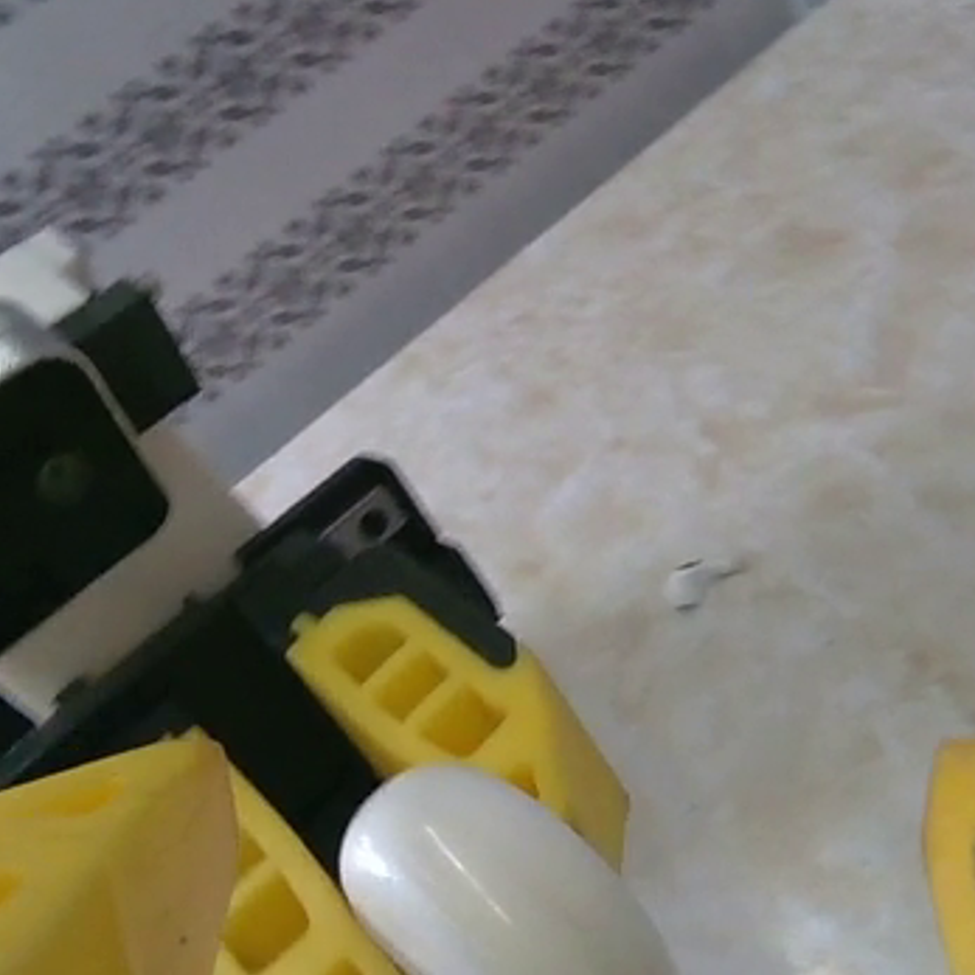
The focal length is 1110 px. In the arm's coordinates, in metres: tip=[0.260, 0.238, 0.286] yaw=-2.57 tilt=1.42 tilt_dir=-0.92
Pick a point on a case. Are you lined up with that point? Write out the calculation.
Case: at (509, 920)
Spot straight below the gripper: below the image
Offset right in the image ~ -0.021 m
Offset up in the image ~ 0.008 m
Image right, in the arm's axes = (cos(yaw), sin(yaw)) = (cos(-2.57), sin(-2.57)) = (-0.841, -0.541)
Image up, in the arm's axes = (-sin(yaw), cos(yaw)) = (0.541, -0.841)
Move = offset right * image right + offset up * image up = -0.021 * (-0.841, -0.541) + 0.008 * (0.541, -0.841) = (0.022, 0.005) m
Target = tip + move = (0.260, 0.238) + (0.022, 0.005) = (0.282, 0.243) m
Distance to move = sqrt(0.022**2 + 0.005**2) = 0.023 m
Lined up (within 0.02 m)? 0.023 >= 0.02, so no
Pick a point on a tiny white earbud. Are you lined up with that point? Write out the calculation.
Tiny white earbud: at (701, 583)
Spot straight below the gripper: below the image
Offset right in the image ~ -0.074 m
Offset up in the image ~ 0.283 m
Image right, in the arm's axes = (cos(yaw), sin(yaw)) = (cos(-2.57), sin(-2.57)) = (-0.841, -0.541)
Image up, in the arm's axes = (-sin(yaw), cos(yaw)) = (0.541, -0.841)
Move = offset right * image right + offset up * image up = -0.074 * (-0.841, -0.541) + 0.283 * (0.541, -0.841) = (0.215, -0.198) m
Target = tip + move = (0.260, 0.238) + (0.215, -0.198) = (0.475, 0.040) m
Distance to move = sqrt(0.215**2 + (-0.198)**2) = 0.292 m
Lined up (within 0.02 m)? 0.292 >= 0.02, so no
